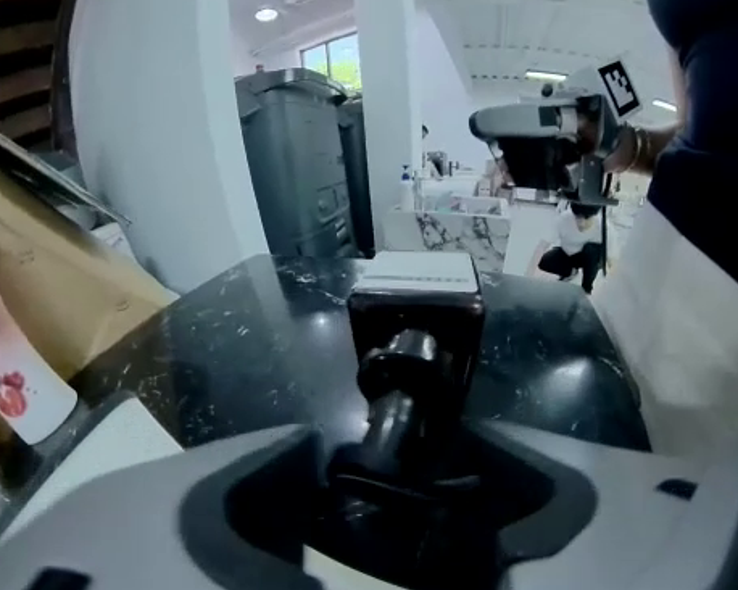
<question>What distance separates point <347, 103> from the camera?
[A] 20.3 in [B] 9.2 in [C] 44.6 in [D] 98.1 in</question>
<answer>[C]</answer>
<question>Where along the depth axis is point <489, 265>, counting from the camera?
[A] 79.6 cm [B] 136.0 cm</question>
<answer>[A]</answer>
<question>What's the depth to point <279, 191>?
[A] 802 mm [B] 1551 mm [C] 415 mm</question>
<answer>[A]</answer>
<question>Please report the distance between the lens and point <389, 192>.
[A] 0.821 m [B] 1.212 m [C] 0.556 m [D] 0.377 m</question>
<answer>[B]</answer>
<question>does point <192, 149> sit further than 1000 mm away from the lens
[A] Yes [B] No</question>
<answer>[B]</answer>
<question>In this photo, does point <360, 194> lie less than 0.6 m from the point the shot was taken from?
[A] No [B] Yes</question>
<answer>[A]</answer>
